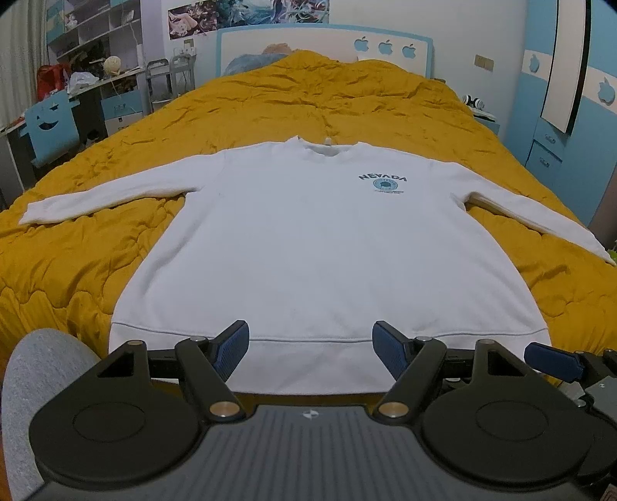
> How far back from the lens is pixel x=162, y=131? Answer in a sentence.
I'd estimate 32.9 inches.
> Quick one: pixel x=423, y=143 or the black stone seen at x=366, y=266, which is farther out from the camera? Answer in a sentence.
This photo doesn't show any black stone.
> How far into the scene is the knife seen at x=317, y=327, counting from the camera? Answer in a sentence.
There isn't a knife in this view.
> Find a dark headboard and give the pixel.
This photo doesn't show any dark headboard.
